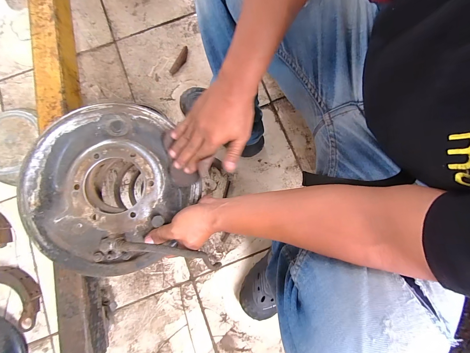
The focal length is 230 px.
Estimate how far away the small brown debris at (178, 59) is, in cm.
77.2
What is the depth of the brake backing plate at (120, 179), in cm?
37.5
